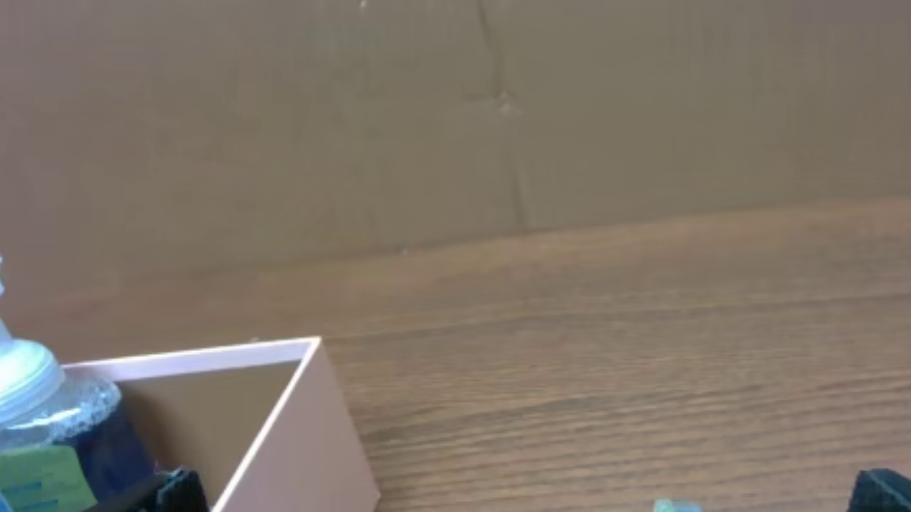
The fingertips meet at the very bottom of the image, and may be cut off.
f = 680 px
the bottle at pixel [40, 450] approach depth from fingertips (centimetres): 16
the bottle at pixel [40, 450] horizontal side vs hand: left
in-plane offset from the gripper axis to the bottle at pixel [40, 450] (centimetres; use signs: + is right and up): -21, -13
